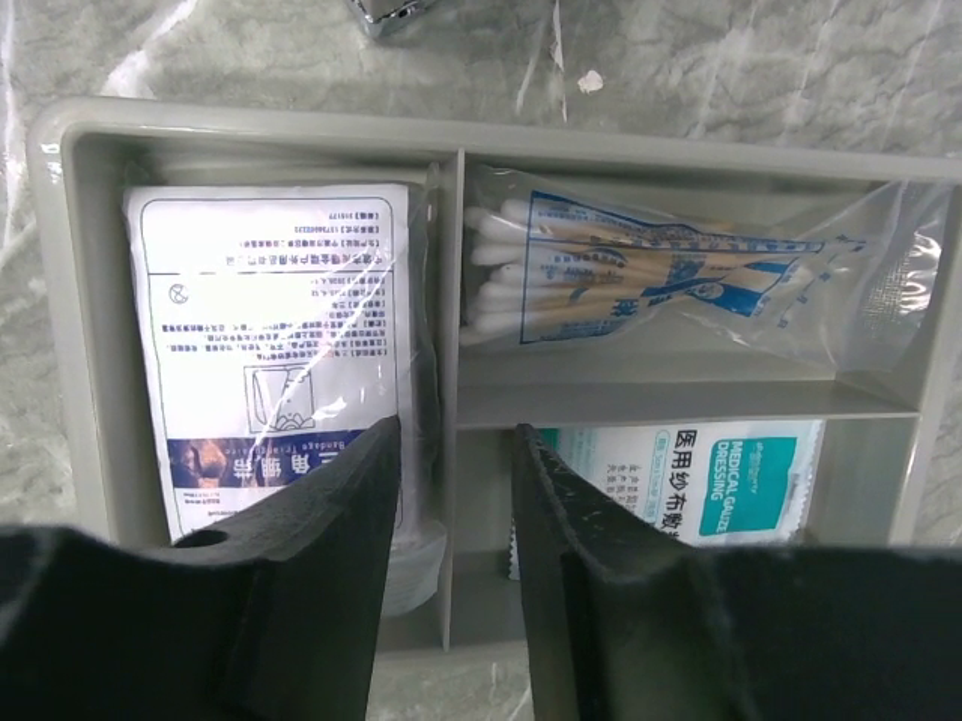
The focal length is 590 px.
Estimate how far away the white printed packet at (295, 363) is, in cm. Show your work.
Real size ≈ 6.4 cm
Endpoints: (147, 370), (411, 358)
Apparent size = sqrt((411 - 147)^2 + (370 - 358)^2) = 264 px
Distance from the camera = focal length * real size / apparent size = 590 * 6.4 / 264 = 14.3 cm
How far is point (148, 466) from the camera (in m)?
0.148
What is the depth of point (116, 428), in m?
0.140
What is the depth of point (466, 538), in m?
0.192
